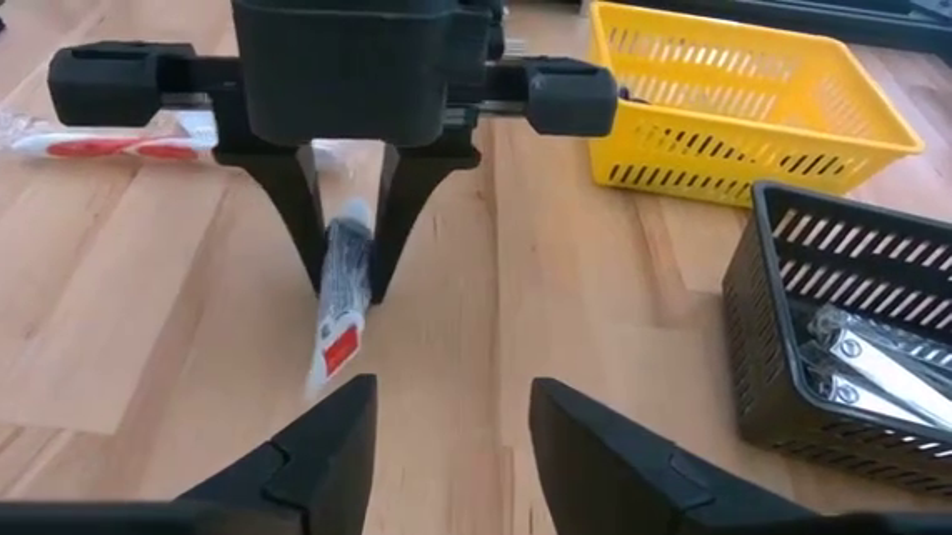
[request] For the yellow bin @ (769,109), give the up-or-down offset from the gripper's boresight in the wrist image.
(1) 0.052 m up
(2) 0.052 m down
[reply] 1
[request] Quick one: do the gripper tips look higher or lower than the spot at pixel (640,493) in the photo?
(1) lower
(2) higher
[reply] 2
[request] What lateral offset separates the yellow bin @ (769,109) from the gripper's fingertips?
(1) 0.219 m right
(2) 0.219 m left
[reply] 1
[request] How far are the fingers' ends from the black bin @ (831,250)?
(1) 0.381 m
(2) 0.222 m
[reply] 2
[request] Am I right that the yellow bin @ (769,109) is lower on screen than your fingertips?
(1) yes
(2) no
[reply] 2
